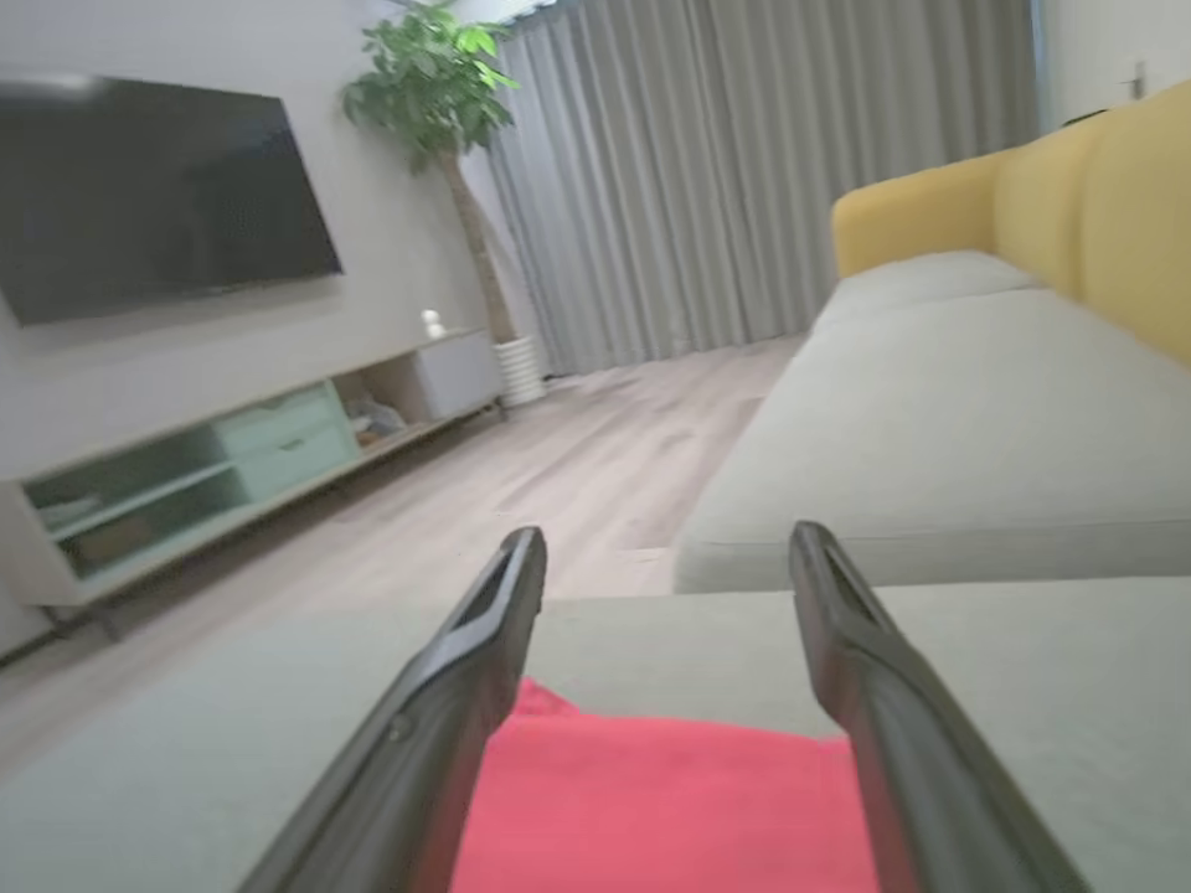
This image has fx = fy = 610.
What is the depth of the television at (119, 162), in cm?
189.8
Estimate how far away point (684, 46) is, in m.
3.000
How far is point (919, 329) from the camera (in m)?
1.050
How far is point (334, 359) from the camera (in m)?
2.530
